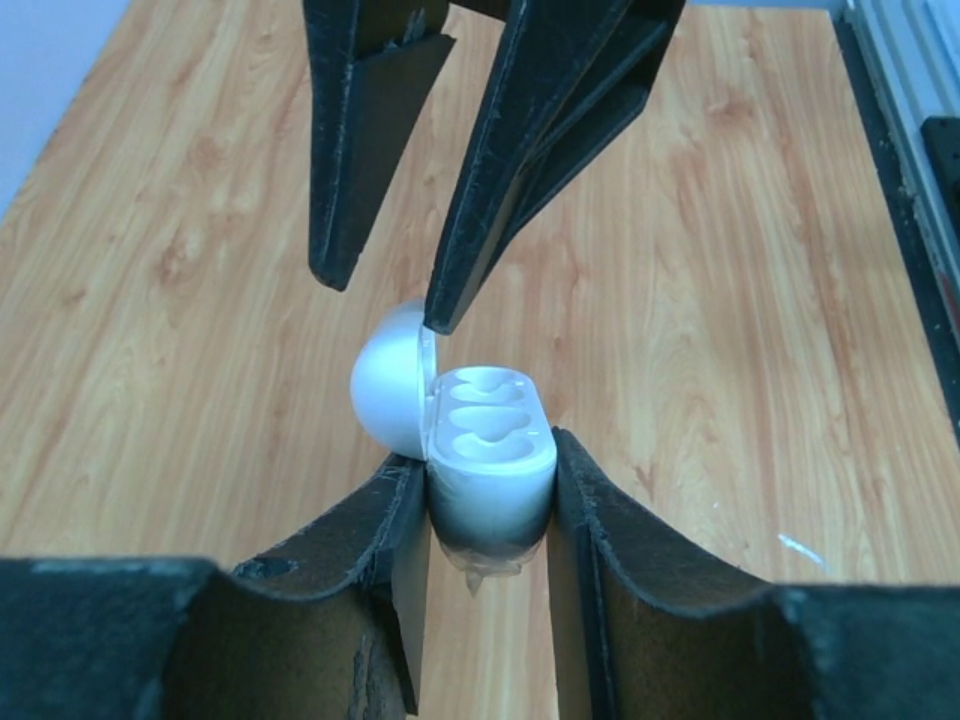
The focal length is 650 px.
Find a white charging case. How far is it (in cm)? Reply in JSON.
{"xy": [462, 420], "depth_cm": 12.1}
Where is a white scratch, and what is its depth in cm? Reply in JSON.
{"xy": [794, 546], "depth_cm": 38.4}
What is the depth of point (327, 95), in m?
0.118
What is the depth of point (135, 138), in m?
0.554
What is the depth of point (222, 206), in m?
0.516
